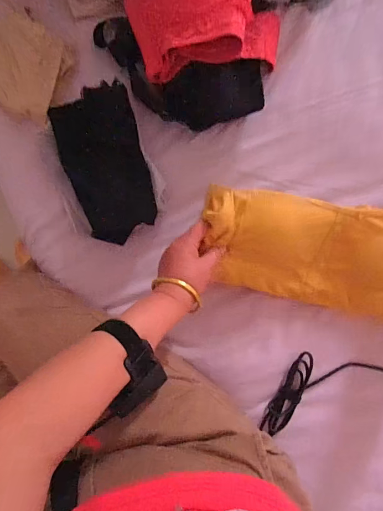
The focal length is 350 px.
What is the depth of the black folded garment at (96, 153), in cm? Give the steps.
Edge pixels: (82, 89), (124, 243)
Actual size: about 21.2 cm
Size in pixels = sqrt((124 - 82)^2 + (243 - 89)^2) = 160 px
Depth = focal length * actual size / size in pixels = 350 * 21.2 / 160 = 46.4 cm
